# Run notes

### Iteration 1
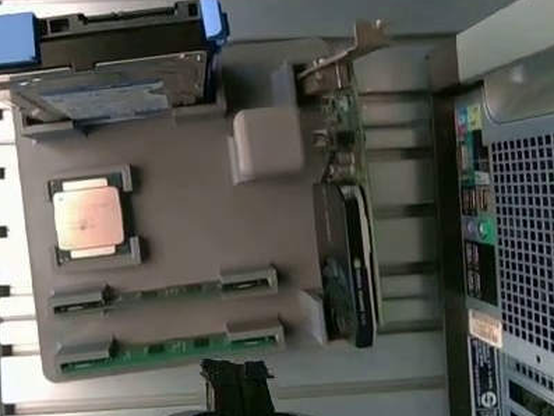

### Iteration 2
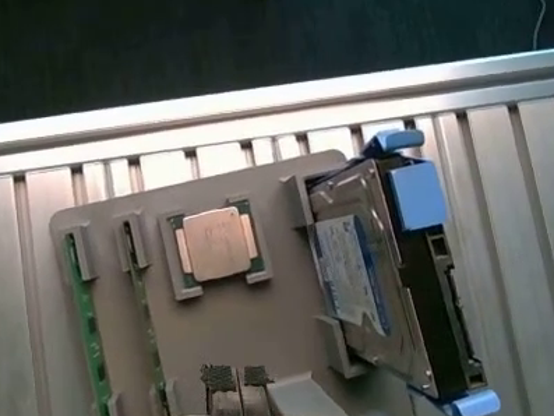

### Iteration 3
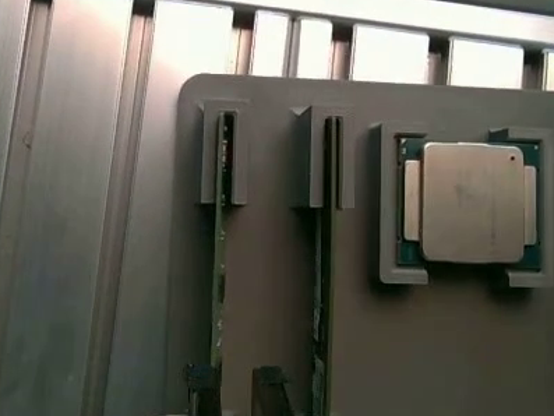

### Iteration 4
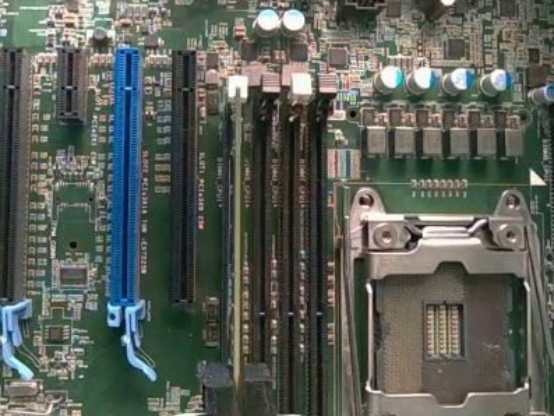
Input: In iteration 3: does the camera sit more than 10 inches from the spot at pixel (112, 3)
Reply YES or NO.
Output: NO.
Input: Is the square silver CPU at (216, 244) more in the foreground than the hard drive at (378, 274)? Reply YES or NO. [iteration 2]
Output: NO.
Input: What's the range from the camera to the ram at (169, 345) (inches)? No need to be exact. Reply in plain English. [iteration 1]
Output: Measured from the camera, the ram at (169, 345) is 14 inches away.
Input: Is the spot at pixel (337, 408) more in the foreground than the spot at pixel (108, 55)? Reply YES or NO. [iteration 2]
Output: YES.
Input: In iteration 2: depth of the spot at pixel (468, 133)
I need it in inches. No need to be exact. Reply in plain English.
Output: Seen from the camera, the spot at pixel (468, 133) lies at a depth of 17 inches.
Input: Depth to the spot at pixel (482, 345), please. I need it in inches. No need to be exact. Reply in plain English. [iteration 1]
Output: Measured from the camera, the spot at pixel (482, 345) is 15 inches away.
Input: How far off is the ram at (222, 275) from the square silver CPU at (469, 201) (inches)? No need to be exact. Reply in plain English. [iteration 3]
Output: Taking depth into account, the square silver CPU at (469, 201) and the ram at (222, 275) are 4 inches apart.
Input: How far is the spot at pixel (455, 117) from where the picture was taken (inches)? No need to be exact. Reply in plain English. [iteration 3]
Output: From the look of it, the spot at pixel (455, 117) is 9 inches from the camera.
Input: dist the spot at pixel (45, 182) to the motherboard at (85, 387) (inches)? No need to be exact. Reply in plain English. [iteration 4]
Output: The 3D distance between the spot at pixel (45, 182) and the motherboard at (85, 387) comes to 3 inches.
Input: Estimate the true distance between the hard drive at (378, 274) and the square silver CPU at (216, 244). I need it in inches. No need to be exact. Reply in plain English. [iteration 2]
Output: The real-world distance between the hard drive at (378, 274) and the square silver CPU at (216, 244) is approximately 5 inches.
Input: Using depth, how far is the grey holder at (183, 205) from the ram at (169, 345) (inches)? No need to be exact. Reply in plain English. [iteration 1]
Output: The ram at (169, 345) lies at a distance from the grey holder at (183, 205) of about 4 inches.
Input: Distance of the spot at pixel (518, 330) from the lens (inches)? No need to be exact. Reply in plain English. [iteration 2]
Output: The distance between the lens and the spot at pixel (518, 330) is 16 inches.
